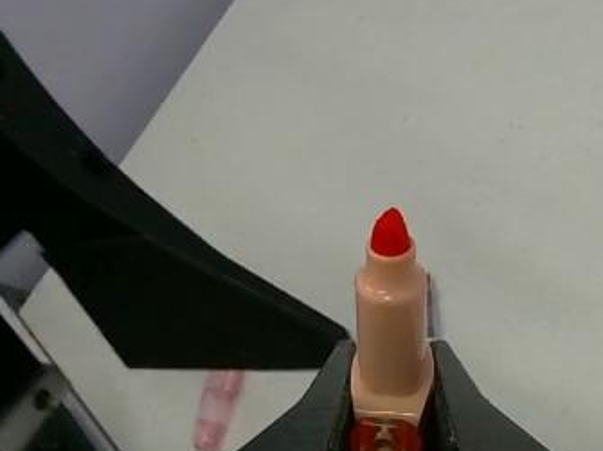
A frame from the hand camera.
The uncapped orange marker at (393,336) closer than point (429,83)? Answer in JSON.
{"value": true}

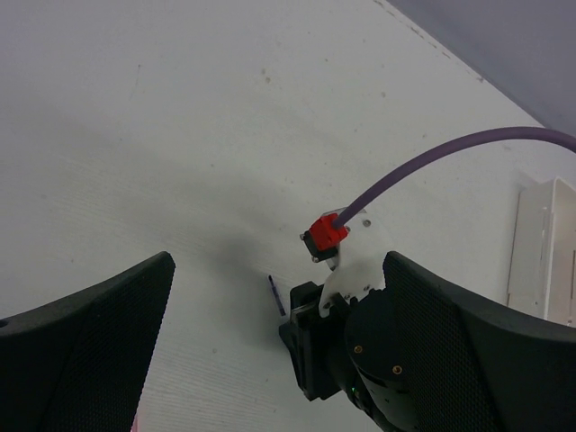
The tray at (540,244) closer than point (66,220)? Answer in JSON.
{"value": false}

